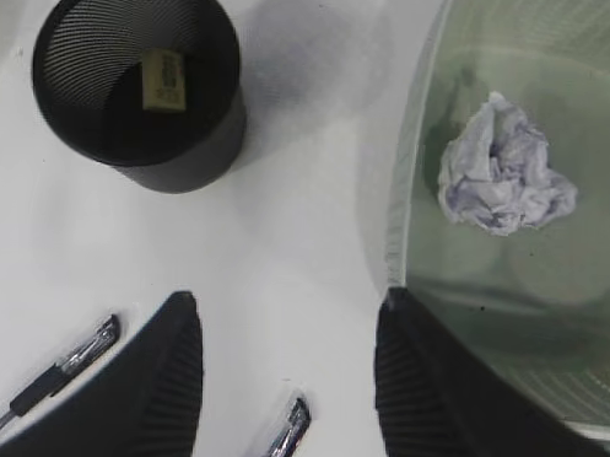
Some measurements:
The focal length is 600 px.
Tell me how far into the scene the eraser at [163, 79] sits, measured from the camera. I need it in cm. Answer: Estimated at 31.7 centimeters.
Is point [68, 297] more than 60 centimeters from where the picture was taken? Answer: no
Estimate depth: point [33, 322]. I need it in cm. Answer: Around 32.8 centimeters.
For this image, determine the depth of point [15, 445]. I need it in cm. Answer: I'd say 7.1 centimeters.
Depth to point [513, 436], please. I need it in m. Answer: It's about 0.073 meters away.
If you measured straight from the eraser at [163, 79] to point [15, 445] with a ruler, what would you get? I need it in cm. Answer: About 27.2 centimeters apart.
